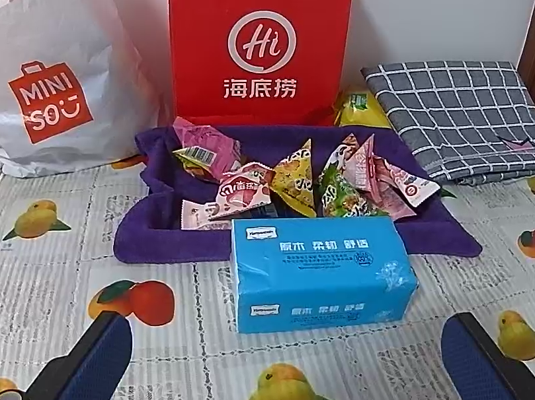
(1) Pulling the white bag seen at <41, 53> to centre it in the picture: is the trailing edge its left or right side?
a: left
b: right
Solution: a
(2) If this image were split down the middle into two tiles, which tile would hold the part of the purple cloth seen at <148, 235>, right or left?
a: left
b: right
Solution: a
